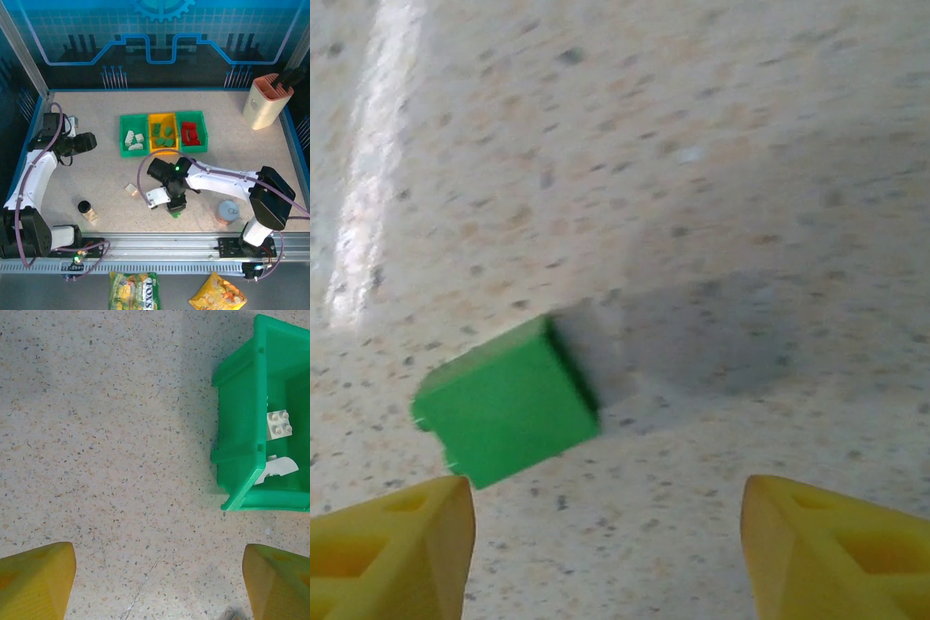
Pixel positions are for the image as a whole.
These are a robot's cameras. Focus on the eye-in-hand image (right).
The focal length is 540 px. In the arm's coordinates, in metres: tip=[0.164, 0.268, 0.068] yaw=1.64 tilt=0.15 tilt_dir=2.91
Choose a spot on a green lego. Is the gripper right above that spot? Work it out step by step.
Green lego: pixel (509, 400)
Where the gripper would land: (596, 362)
Error right in the image ≈ -0.022 m
Error up in the image ≈ -0.002 m
Image right, in the arm's axes = (cos(yaw), sin(yaw)) = (cos(1.64), sin(1.64)) = (-0.069, 0.998)
Image up, in the arm's axes = (-sin(yaw), cos(yaw)) = (-0.998, -0.069)
Move = error right × image right + error up × image up = -0.022 × (-0.069, 0.998) + (-0.002) × (-0.998, -0.069) = (0.004, -0.022) m
Goal = tip + move = (0.164, 0.268) + (0.004, -0.022) = (0.168, 0.246) m
Length of the move = √(0.004² + (-0.022)²) = 0.022 m
Lined up (within 0.02 m)? 0.022 ≥ 0.02, so no
